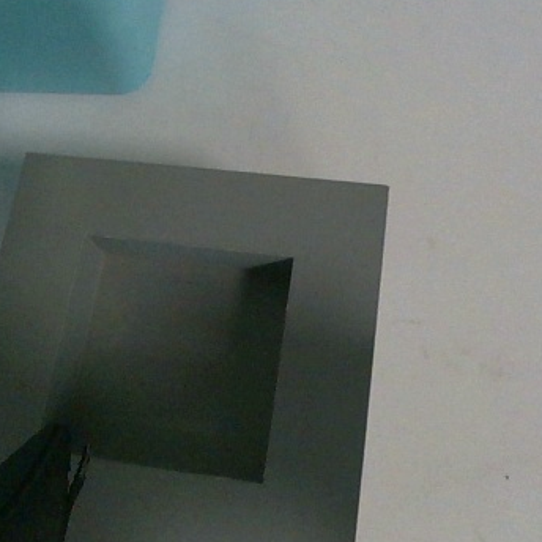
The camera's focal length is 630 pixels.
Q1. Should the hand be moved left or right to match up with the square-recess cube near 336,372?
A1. right

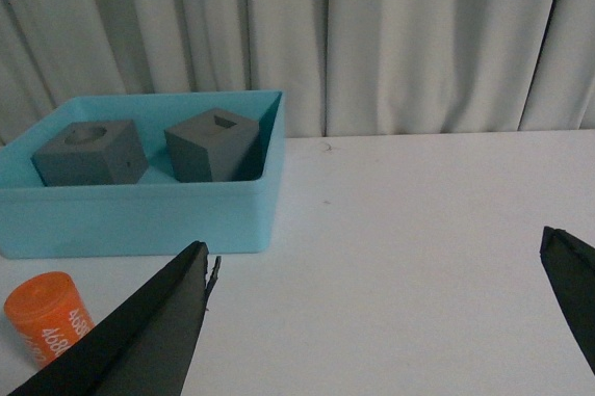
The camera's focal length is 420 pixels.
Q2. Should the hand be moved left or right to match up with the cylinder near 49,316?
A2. left

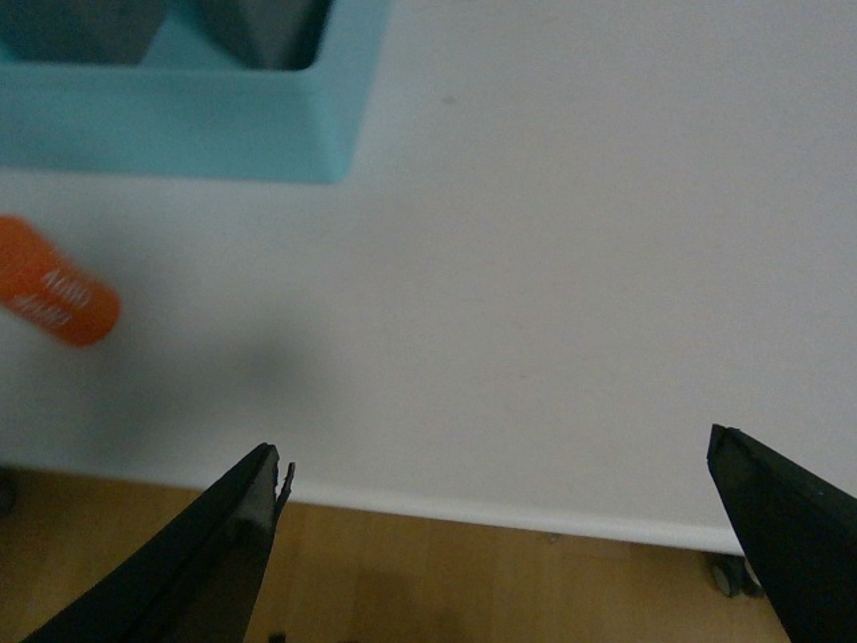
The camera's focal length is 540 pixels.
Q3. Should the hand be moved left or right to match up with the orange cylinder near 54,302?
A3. left

